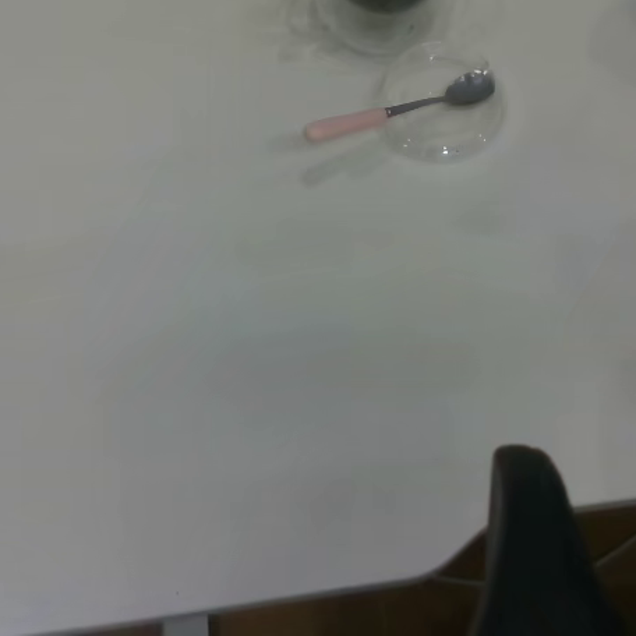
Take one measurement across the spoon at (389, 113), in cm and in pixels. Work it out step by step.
Physical size ≈ 12.9 cm
Opposite edges: (309, 140), (492, 81)
Size in pixels = √((492 - 309)² + (140 - 81)²) = 192 px
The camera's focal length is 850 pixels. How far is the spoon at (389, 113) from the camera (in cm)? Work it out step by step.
Distance = focal length · physical size / size in pixels = 850 · 12.9 / 192 = 57.1 cm
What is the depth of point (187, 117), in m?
0.574
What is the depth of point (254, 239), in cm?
53.3
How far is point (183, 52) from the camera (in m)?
0.598
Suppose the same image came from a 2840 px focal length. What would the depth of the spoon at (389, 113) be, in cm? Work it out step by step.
Distance = focal length · physical size / size in pixels = 2840 · 12.9 / 192 = 190.8 cm
